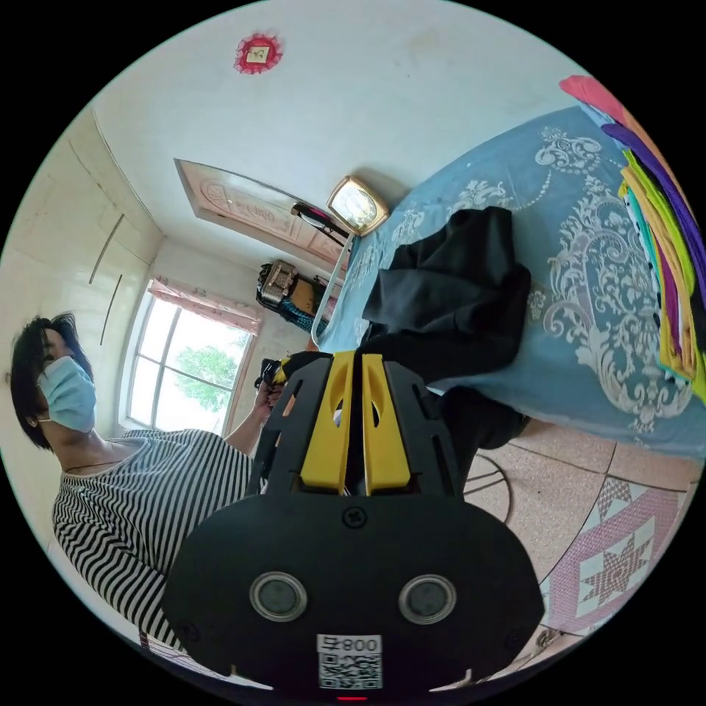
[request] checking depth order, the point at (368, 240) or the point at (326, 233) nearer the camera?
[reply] point at (368, 240)
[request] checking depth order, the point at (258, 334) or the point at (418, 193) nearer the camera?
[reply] point at (418, 193)
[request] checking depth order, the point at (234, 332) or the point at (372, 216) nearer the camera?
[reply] point at (372, 216)
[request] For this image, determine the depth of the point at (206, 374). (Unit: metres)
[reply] 3.37
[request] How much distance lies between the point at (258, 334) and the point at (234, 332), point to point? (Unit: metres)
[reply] 0.51
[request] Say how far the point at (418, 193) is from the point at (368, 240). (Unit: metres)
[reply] 0.53
